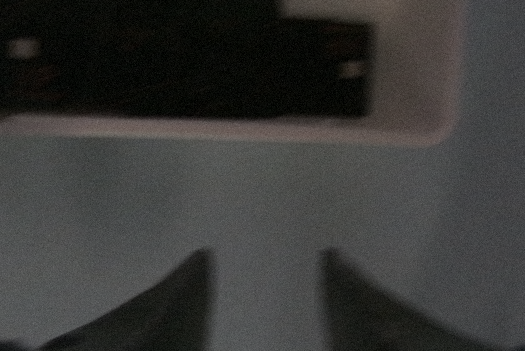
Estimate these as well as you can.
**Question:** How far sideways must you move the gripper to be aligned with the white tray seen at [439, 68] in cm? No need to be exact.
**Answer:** Right 8 centimetres

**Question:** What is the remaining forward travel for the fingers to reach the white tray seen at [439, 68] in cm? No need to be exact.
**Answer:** 11 centimetres

